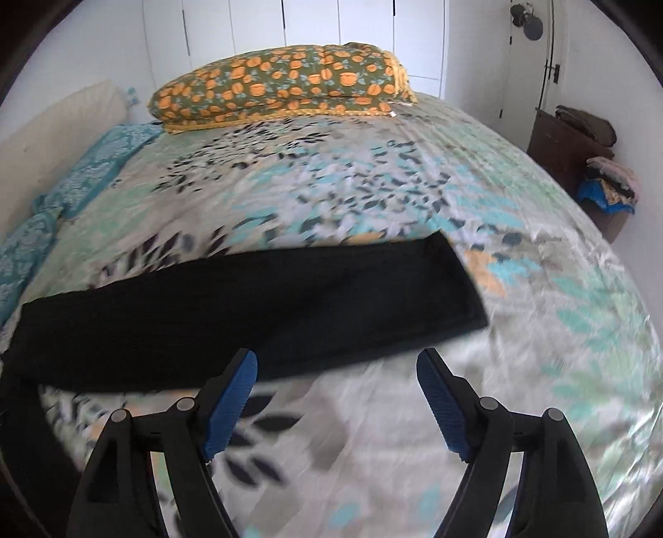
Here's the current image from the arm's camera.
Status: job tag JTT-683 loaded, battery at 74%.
Prompt: Next: the surface at x=539, y=253 or the surface at x=188, y=222, which is closer to the camera?
Response: The surface at x=539, y=253

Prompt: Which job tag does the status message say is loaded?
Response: The loaded job tag is JTT-683.

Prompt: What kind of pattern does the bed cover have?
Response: It has a leaf pattern in dark grey, teal, green and touches of orange on a pale background.

Prompt: Find the distance between the surface at x=393, y=485 and the camera. Round it.
Response: About 14 centimeters

Prompt: Any idea how far the surface at x=393, y=485 is from the surface at x=539, y=253? Round it.
Response: About 33 centimeters

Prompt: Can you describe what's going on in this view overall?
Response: The camera looks across a bed with a leafy, multicoloured cover, and a long piece of black fabric is laid over it. Several pillows or cushions sit around the far and left sides, with white panelled doors behind. Two dark gripper fingers with blue pads reach in from the bottom of the picture.

Prompt: How far does the camera sit from the orange-print pillow located at x=282, y=89? Round it.
Response: About 61 centimeters

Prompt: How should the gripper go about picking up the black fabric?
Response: Pinch a free edge or corner of the black fabric and lift slowly, taking care not to grab the bed cover underneath.

